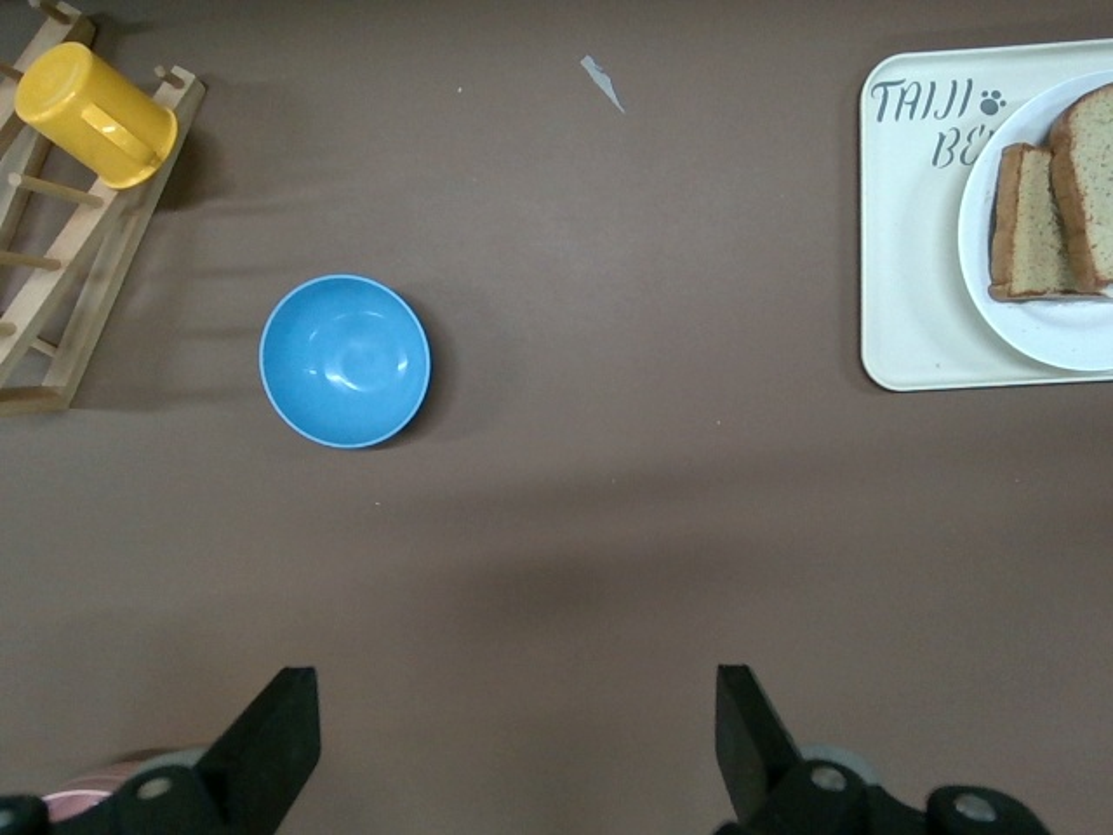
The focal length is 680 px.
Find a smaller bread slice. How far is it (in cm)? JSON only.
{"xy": [1030, 268], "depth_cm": 51.6}
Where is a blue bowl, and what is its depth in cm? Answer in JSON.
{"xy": [345, 364], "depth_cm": 56.1}
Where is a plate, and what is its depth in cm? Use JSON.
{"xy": [1065, 334], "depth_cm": 54.4}
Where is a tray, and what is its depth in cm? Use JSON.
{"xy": [933, 108], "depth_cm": 53.5}
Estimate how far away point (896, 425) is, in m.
0.564
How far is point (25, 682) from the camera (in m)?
0.616
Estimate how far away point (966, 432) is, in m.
0.563
